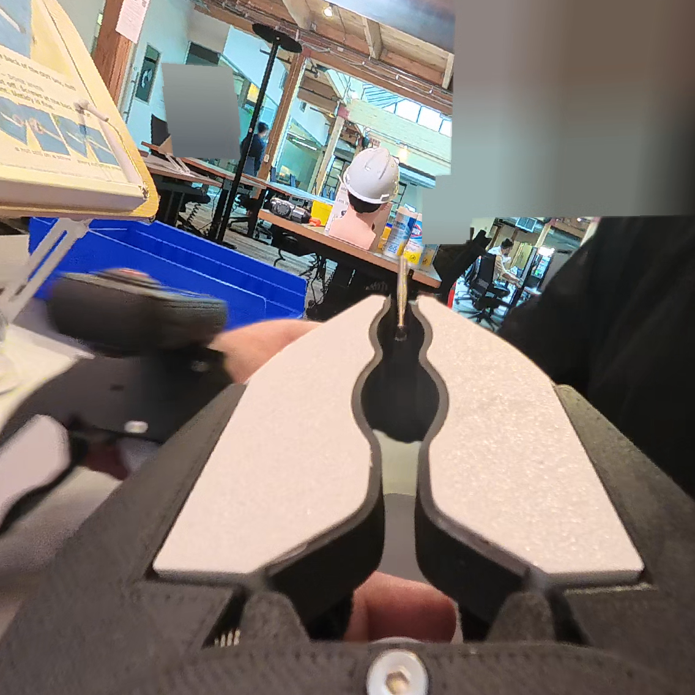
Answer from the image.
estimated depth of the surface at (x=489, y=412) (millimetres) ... 86
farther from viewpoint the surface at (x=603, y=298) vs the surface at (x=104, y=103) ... surface at (x=104, y=103)
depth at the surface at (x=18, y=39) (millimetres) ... 415
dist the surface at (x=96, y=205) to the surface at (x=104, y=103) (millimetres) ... 154
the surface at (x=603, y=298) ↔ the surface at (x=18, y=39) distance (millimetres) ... 500
